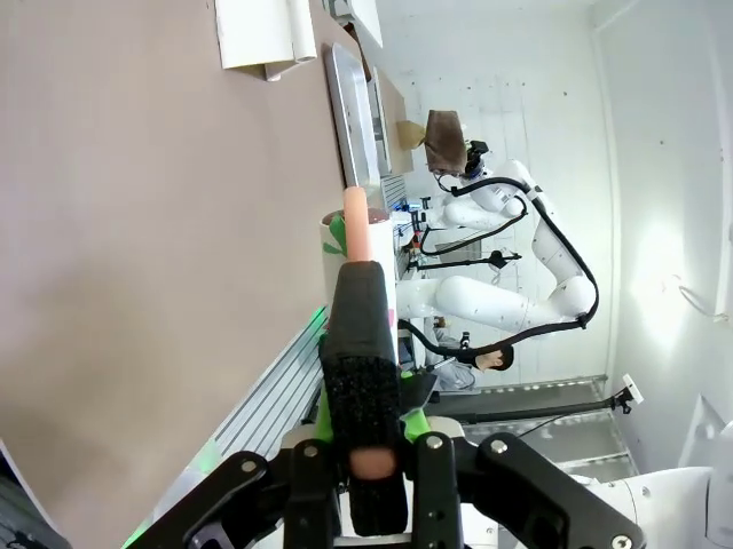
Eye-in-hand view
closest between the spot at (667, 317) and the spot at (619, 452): The spot at (667, 317).
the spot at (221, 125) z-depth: 403 mm.
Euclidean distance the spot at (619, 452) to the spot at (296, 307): 3873 mm.
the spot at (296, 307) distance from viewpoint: 576 mm.
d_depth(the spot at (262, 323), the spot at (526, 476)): 387 mm.
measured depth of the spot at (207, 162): 379 mm.
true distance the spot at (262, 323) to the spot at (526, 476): 422 mm.
